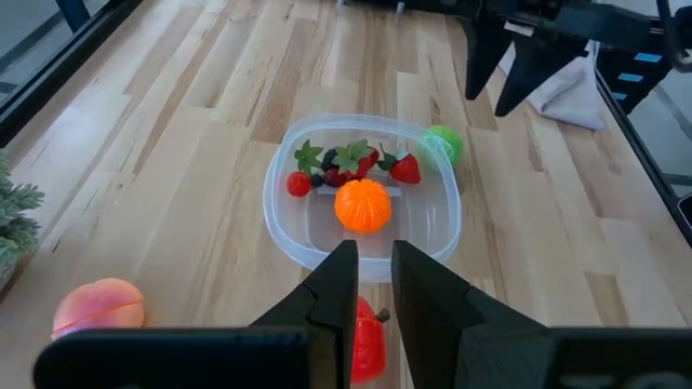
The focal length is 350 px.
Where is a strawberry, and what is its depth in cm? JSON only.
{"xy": [402, 168], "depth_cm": 35.9}
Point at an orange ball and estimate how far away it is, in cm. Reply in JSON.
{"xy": [104, 304], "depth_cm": 23.8}
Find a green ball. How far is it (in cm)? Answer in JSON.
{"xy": [440, 138], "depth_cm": 37.4}
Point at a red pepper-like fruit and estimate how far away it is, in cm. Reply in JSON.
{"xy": [369, 341], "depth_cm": 24.2}
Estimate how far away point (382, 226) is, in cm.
31.6
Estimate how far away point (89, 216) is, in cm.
31.9
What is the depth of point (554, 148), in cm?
44.3
